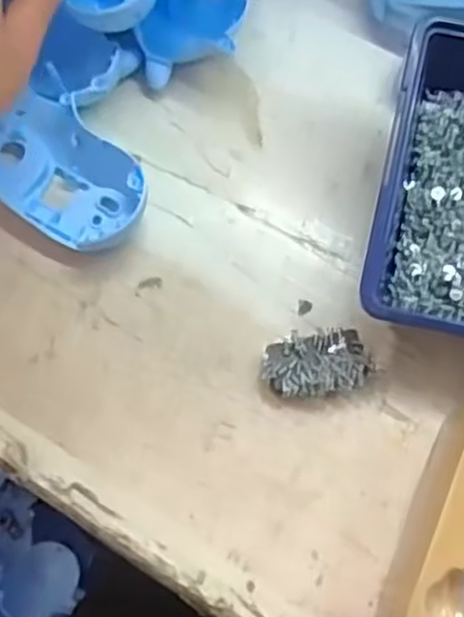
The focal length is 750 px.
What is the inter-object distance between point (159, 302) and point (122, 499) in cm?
11.0

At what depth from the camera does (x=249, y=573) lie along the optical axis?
367 mm

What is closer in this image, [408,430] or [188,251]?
[408,430]

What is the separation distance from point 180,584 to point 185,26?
1.092 ft

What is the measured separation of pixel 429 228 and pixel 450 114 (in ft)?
0.215

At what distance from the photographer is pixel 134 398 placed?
0.396 m

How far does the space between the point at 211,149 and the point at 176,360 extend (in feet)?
0.447

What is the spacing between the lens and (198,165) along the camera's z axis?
453 millimetres

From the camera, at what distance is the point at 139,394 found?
39.7 cm

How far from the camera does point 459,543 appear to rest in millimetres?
319

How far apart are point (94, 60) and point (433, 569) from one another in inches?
13.44

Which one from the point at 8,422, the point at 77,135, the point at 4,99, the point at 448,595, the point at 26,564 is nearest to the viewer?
the point at 448,595

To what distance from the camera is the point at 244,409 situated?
1.293 ft

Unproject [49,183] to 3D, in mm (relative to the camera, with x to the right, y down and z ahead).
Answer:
(-108, -74, 446)

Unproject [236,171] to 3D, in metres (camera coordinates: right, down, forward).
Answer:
(0.003, -0.083, 0.453)

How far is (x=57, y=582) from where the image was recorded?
2.168 feet

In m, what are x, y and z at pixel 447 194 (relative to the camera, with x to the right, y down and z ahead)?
(0.118, -0.063, 0.410)

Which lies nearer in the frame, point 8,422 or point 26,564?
point 8,422

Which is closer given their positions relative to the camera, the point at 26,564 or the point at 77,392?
the point at 77,392

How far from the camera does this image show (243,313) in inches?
16.46

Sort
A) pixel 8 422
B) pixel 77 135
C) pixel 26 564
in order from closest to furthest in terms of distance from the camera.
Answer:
pixel 8 422, pixel 77 135, pixel 26 564

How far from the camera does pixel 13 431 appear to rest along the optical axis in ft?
1.290

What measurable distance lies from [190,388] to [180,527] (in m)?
0.072
